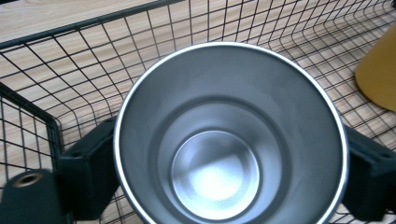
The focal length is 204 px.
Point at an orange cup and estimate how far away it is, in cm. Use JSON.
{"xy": [378, 70], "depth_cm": 15.1}
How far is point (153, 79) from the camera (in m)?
0.073
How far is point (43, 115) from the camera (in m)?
0.149
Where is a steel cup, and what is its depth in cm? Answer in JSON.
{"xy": [229, 116], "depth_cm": 13.3}
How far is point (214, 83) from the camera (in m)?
0.107
